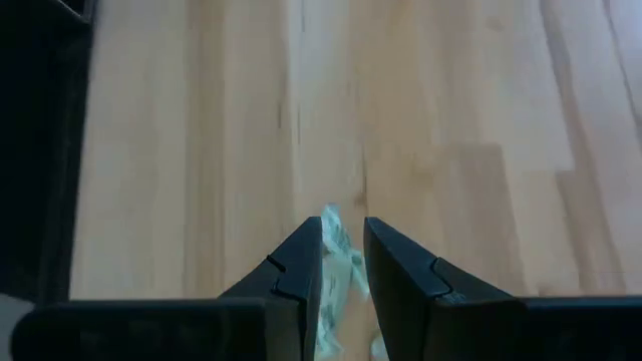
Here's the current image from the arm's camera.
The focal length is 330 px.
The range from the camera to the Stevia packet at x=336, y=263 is 190 mm.
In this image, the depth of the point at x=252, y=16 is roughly 232 mm.
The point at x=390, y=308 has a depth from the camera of 82 mm.
